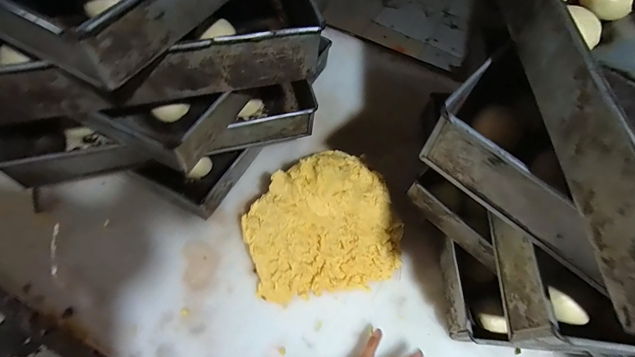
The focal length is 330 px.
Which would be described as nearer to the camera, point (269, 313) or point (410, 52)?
point (269, 313)

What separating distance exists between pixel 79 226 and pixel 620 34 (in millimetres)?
702

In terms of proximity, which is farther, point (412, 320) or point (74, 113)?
point (412, 320)

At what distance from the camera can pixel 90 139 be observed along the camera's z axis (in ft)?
1.561

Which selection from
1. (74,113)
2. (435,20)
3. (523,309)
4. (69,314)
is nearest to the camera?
(523,309)

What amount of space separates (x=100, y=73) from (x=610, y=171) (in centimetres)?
36.2

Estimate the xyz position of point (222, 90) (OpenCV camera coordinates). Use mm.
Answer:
(-106, -99, 372)

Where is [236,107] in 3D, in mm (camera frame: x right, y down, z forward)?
(-109, -95, 442)

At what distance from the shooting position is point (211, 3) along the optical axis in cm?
32.0

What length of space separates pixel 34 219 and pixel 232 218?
0.272m

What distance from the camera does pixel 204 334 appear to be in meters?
0.421

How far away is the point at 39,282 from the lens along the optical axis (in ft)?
1.404

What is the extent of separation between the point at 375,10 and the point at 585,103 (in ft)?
8.146

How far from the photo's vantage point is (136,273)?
17.78 inches

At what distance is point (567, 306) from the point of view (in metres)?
0.316

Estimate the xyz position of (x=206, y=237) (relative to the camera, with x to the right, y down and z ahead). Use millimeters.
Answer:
(-160, 86, 478)

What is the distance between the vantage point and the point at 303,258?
43.7 cm

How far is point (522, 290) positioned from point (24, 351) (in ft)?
5.016

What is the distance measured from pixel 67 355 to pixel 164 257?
15.2cm

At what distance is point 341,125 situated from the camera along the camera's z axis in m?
0.605

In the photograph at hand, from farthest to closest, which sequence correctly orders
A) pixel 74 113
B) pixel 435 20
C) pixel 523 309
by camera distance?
1. pixel 435 20
2. pixel 74 113
3. pixel 523 309

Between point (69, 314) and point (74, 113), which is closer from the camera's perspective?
point (74, 113)

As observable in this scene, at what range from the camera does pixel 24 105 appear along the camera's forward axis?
1.031ft
